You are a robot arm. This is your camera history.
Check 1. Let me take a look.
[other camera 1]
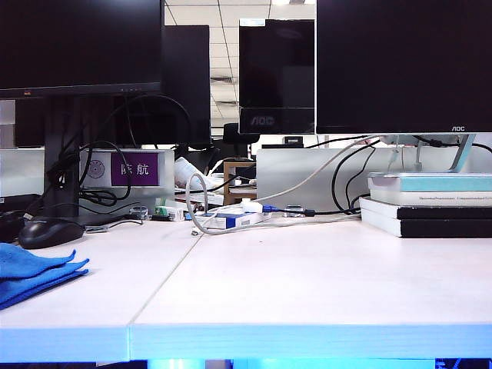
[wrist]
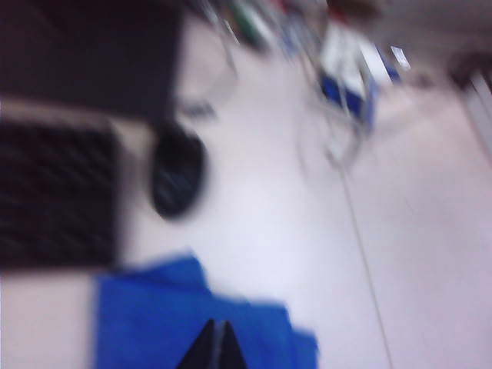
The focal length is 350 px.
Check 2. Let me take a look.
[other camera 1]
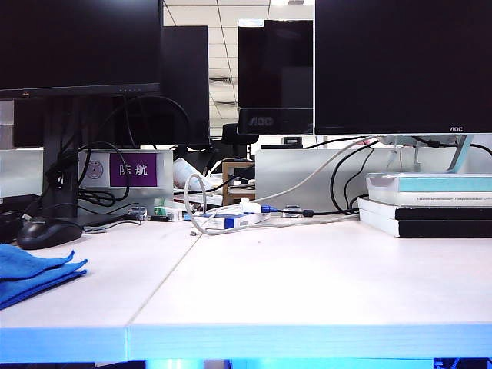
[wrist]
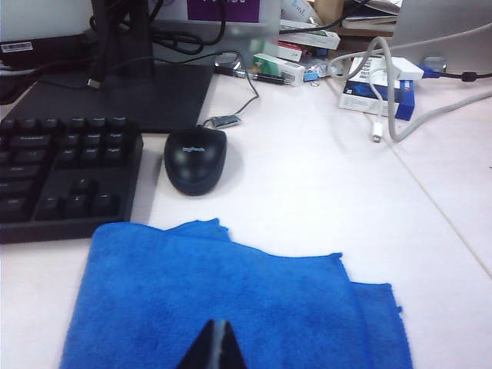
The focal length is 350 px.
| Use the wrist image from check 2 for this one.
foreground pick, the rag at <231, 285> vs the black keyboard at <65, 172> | rag |
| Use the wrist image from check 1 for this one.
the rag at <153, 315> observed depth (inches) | 11.3 |
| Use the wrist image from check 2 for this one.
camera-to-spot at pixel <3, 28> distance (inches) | 21.6 |
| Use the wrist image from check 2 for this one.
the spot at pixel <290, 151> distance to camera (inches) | 15.6 |
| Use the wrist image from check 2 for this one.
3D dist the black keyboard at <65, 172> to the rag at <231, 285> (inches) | 7.2 |
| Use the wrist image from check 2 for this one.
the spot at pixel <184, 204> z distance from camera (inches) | 12.5 |
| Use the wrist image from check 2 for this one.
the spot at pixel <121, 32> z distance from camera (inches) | 19.0 |
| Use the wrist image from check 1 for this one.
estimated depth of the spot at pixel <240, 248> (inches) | 14.6 |
